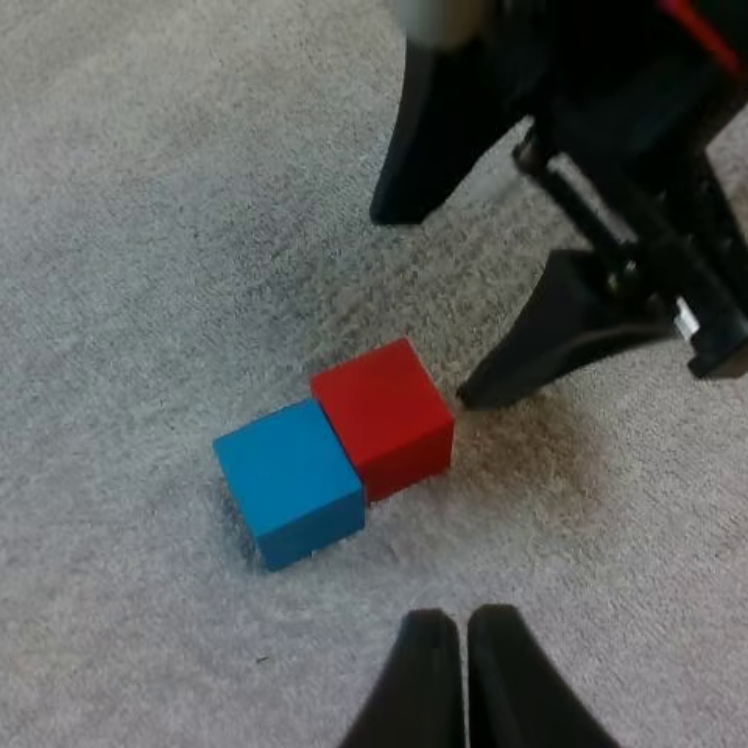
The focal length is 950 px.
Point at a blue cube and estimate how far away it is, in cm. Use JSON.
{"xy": [293, 483], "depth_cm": 31.9}
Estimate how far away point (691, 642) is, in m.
0.333
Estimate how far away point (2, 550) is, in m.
0.352
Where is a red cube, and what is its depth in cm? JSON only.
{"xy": [387, 412], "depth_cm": 33.0}
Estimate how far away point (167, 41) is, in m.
0.471
